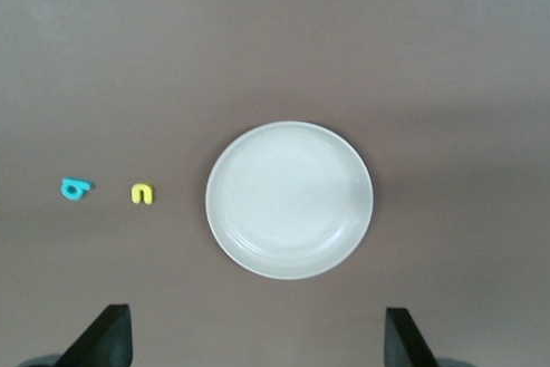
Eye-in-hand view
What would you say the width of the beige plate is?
Roughly 198 mm
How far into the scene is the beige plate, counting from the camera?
Roughly 533 mm
